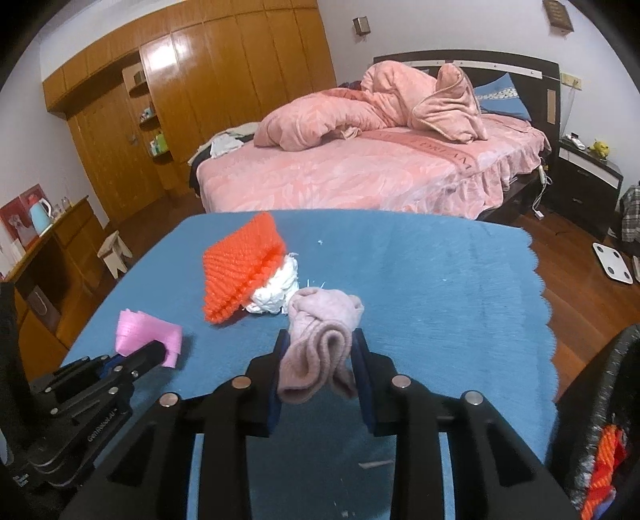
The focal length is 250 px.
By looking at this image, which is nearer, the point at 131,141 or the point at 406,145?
the point at 406,145

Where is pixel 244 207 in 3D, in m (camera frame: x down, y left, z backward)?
(-0.145, 0.167, -0.514)

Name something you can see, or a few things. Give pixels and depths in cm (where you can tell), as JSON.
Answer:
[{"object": "pink bed", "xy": [359, 176], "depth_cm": 54.7}, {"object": "orange foam net sheet", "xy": [240, 272]}, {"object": "small stool", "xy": [114, 252], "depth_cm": 135.7}, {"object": "table", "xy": [439, 300], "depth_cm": 18.8}, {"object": "nightstand", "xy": [583, 172]}, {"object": "crumpled dusty-pink cloth", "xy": [320, 332]}]

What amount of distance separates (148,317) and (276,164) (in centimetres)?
69.5

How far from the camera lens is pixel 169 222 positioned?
1.99 meters

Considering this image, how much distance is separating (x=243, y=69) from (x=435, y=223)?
3.07 m

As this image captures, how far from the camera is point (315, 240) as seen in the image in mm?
285

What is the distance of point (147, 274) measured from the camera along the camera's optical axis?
0.33m

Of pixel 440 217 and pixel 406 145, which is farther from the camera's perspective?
pixel 406 145

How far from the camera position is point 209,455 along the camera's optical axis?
43mm

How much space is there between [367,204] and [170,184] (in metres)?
2.96

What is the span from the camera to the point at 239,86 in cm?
212.3

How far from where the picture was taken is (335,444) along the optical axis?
0.408 feet

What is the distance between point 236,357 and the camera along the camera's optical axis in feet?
0.61

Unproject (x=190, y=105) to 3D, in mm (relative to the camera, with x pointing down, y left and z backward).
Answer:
(-1860, 1439, -1968)

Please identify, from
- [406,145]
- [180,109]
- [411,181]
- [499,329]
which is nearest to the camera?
[499,329]

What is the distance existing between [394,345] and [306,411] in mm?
78

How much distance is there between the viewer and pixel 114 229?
251.8 cm
